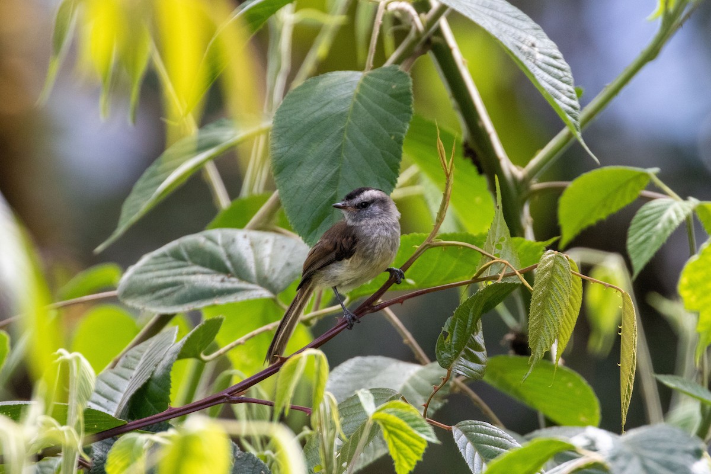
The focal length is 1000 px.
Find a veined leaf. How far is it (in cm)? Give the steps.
Position in the image: (213, 270)
Edges: (118, 287), (306, 253)
Size in the image = √((306 - 118)² + (287 - 253)²) = 191 px
Physical size ≈ 10.6 cm
Distance from the camera = focal length × physical size / size in the image = 1000 × 10.6 / 191 = 55.5 cm
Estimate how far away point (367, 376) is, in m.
0.563
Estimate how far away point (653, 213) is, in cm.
55.0
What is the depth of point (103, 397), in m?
0.504
